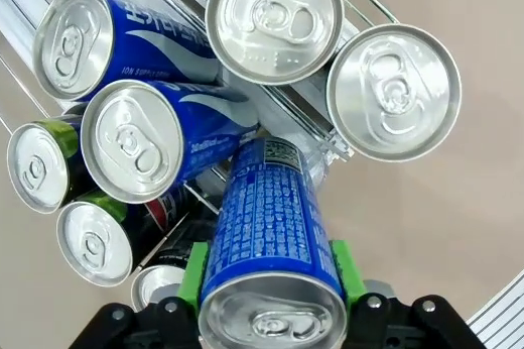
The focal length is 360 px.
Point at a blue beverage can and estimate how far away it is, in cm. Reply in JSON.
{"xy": [272, 307], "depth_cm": 10.3}
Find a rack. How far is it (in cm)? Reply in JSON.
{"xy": [301, 100], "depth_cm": 26.7}
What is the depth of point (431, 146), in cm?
13.0
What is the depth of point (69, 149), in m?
0.175
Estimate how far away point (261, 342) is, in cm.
10.8
